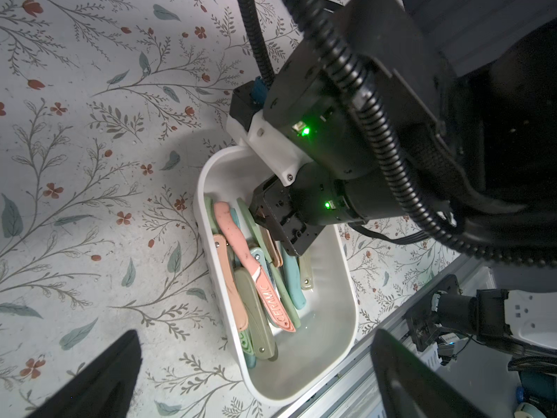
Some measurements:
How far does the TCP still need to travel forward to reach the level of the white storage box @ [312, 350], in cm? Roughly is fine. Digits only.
12

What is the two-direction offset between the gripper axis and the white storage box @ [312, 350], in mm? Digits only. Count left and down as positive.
[-72, 192]

